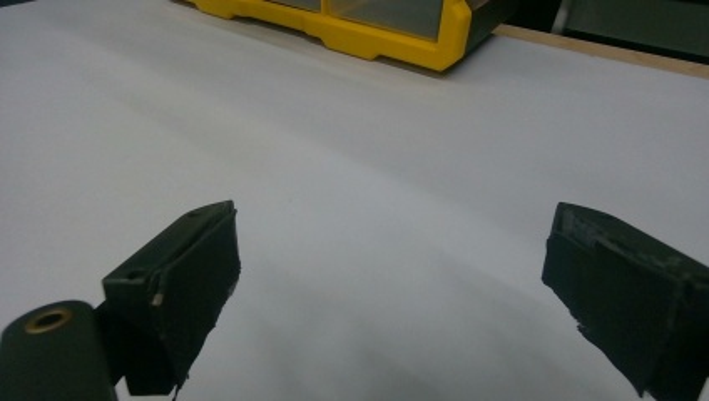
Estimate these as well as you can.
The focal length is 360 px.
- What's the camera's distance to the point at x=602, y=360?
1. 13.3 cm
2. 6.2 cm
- 1
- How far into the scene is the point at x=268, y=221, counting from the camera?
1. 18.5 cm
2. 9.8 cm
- 1
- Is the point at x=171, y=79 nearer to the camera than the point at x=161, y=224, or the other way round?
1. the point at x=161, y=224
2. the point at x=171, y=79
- 1
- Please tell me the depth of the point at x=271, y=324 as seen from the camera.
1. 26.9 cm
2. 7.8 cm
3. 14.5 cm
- 3
